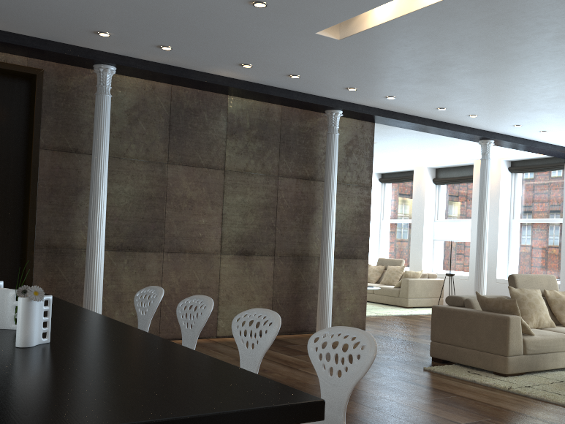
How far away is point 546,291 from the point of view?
7187mm

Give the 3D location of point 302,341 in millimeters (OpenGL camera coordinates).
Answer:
(245, -1554, -7704)

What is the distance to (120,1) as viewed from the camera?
205 inches

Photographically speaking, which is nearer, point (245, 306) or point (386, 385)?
point (386, 385)

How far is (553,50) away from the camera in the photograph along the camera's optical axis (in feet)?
18.9

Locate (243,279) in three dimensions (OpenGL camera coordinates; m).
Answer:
(-0.47, -0.83, -7.90)

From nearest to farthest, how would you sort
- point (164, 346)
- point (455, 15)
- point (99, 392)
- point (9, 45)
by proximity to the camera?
1. point (99, 392)
2. point (164, 346)
3. point (455, 15)
4. point (9, 45)

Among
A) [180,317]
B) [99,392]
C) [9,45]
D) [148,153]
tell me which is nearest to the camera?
[99,392]

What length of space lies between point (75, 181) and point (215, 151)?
1.67 metres

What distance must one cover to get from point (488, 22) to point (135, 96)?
3861 mm

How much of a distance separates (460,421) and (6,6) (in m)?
4.80

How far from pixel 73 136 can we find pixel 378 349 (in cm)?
406

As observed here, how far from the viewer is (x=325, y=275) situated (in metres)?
8.21

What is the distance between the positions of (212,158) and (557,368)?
441 cm

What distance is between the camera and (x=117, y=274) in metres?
7.08

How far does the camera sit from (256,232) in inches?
315

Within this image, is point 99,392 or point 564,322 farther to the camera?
point 564,322

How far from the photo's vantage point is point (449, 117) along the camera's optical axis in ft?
29.0

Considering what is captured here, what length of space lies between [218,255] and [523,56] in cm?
398

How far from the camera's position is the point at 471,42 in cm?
567

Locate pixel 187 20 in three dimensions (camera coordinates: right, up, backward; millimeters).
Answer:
(-793, 1605, -5529)

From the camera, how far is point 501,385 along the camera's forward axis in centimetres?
551

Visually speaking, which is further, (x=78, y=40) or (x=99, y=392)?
(x=78, y=40)
